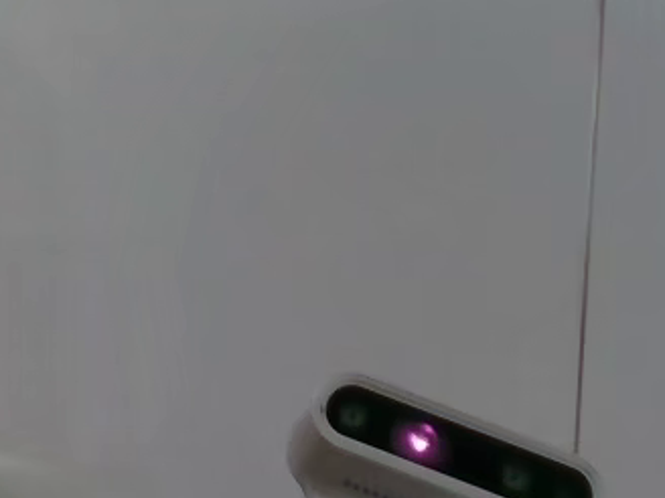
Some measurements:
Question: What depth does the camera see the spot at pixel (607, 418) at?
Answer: 0.734 m

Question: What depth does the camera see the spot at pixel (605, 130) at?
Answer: 0.731 m

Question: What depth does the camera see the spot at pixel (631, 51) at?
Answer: 0.728 m

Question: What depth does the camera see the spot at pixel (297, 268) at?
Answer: 0.754 m

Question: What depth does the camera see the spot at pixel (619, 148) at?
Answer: 0.730 m

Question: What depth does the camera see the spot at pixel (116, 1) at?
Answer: 0.764 m

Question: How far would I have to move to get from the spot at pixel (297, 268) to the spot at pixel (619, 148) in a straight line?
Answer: 0.208 m

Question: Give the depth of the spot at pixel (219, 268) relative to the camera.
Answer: 0.759 m

